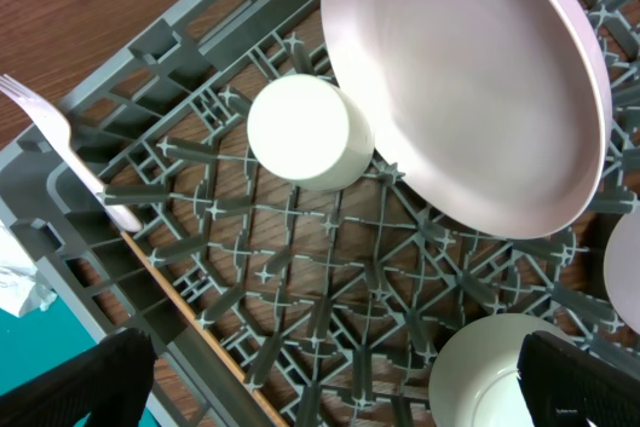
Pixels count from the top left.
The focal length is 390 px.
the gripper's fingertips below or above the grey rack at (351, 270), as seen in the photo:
Below.
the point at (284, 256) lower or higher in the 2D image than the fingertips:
Higher.
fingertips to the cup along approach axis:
137 mm.
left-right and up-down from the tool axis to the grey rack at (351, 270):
Right 13 mm and down 120 mm.
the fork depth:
243 mm.
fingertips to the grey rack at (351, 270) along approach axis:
217 mm.
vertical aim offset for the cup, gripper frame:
Up 21 mm.
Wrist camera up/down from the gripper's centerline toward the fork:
Up.
